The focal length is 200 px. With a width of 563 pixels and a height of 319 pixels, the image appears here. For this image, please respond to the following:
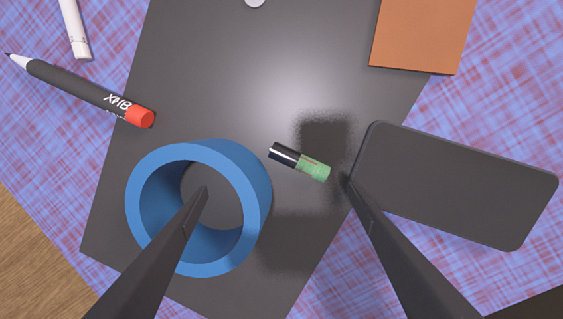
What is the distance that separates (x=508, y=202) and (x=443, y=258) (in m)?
0.066

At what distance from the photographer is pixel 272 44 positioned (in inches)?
6.33

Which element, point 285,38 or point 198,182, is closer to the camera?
point 285,38

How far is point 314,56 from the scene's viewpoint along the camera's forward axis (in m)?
0.159

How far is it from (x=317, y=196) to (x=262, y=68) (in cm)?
11.5

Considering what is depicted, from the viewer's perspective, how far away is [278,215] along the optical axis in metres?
0.185

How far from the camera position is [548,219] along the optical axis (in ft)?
0.533

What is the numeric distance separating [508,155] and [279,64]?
0.191 m

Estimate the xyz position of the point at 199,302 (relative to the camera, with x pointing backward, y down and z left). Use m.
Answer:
(-0.212, 0.148, 0.085)

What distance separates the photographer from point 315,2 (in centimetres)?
15.2

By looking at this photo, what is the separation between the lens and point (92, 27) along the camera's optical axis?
0.178m

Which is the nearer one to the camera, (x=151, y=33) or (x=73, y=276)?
(x=151, y=33)

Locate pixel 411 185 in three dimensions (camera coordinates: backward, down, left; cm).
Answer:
(-15.9, 2.0, -10.1)

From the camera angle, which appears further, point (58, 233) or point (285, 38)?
point (58, 233)

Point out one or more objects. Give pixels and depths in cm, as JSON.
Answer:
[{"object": "battery", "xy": [299, 162], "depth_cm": 16.0}, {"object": "tile", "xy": [421, 35], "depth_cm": 14.5}, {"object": "phone", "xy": [451, 185], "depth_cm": 15.6}, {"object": "marker", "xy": [85, 91], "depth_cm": 16.9}]

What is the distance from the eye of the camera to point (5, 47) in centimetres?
19.1

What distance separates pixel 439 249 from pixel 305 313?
0.138m

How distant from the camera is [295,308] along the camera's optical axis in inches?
8.00
